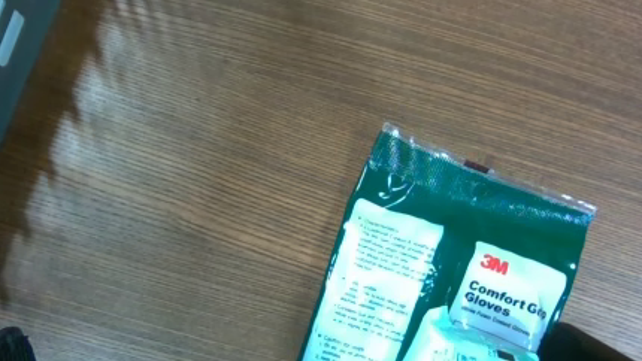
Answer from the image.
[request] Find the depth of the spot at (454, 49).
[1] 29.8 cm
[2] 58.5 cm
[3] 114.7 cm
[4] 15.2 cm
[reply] 1
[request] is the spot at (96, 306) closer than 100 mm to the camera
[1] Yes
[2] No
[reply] 2
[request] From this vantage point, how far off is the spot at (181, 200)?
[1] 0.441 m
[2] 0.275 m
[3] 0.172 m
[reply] 2
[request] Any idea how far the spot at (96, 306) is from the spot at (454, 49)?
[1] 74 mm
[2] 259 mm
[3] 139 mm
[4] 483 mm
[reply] 2
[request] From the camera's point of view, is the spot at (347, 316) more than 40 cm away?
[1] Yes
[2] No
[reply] 2
